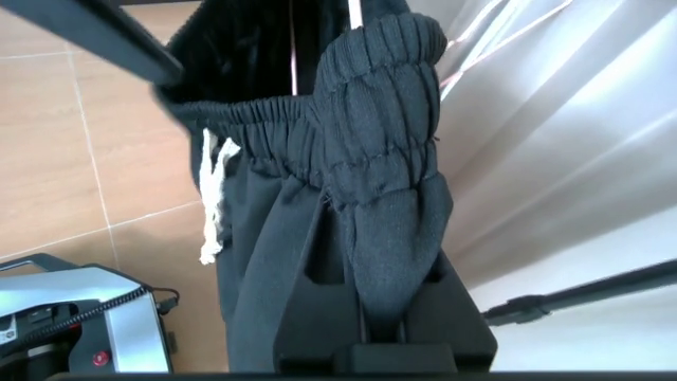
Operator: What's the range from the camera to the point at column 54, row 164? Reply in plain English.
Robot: Relative to the camera, the point at column 54, row 164 sits at a depth of 114.2 cm.
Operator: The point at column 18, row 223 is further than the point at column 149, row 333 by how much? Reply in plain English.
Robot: Compared with the point at column 149, row 333, the point at column 18, row 223 is farther from the lens by 23.6 cm.
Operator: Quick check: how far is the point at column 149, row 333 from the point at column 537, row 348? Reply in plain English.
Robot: The point at column 149, row 333 and the point at column 537, row 348 sit about 91.3 cm from each other.
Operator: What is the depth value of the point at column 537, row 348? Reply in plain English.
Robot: The distance from the camera to the point at column 537, row 348 comes out to 78.8 cm.
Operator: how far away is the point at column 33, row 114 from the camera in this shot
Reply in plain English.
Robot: The z-distance from the camera to the point at column 33, row 114 is 119.7 cm.
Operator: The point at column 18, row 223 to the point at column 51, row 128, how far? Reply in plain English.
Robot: The point at column 18, row 223 and the point at column 51, row 128 sit about 36.4 cm from each other.
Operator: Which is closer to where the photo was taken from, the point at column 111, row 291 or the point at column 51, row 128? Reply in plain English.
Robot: In the depth comparison of the point at column 111, row 291 and the point at column 51, row 128, the closer one is the point at column 111, row 291.
